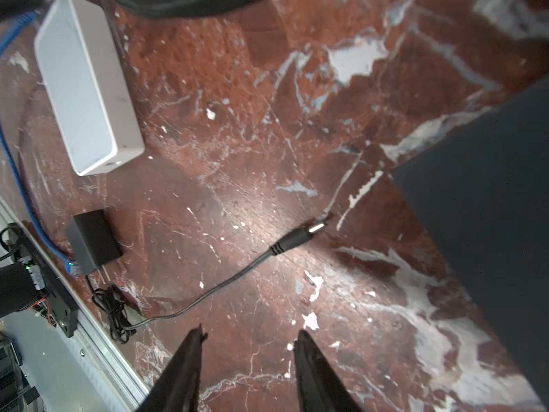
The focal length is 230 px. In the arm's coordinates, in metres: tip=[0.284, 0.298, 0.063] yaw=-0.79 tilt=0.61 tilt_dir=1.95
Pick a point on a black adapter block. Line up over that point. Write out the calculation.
Black adapter block: at (92, 241)
Going straight down, the gripper lands at: (289, 281)
Gap right in the picture ≈ -0.180 m
Gap up in the picture ≈ -0.006 m (measured parallel to the ground, though from here the point appears above the landing spot)
Picture right, in the arm's axes = (cos(yaw), sin(yaw)) = (cos(-0.79), sin(-0.79)) = (0.704, -0.710)
Picture up, in the arm's axes = (-sin(yaw), cos(yaw)) = (0.710, 0.704)
Move = gap right * picture right + gap up * picture up = -0.180 * (0.704, -0.710) + (-0.006) * (0.710, 0.704) = (-0.131, 0.124) m
New position = tip + move = (0.284, 0.298) + (-0.131, 0.124) = (0.153, 0.422) m
Length of the move = sqrt((-0.131)^2 + 0.124^2) = 0.180 m
Lined up to begin with (within 0.02 m)? 0.180 >= 0.02, so no
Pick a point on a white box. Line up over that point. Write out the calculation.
White box: at (73, 43)
Going straight down, the gripper lands at: (289, 281)
Gap right in the picture ≈ -0.148 m
Gap up in the picture ≈ 0.135 m
Picture right, in the arm's axes = (cos(yaw), sin(yaw)) = (cos(-0.79), sin(-0.79)) = (0.704, -0.710)
Picture up, in the arm's axes = (-sin(yaw), cos(yaw)) = (0.710, 0.704)
Move = gap right * picture right + gap up * picture up = -0.148 * (0.704, -0.710) + 0.135 * (0.710, 0.704) = (-0.008, 0.200) m
New position = tip + move = (0.284, 0.298) + (-0.008, 0.200) = (0.276, 0.498) m
Length of the move = sqrt((-0.008)^2 + 0.200^2) = 0.200 m
Lined up to begin with (within 0.02 m)? 0.200 >= 0.02, so no
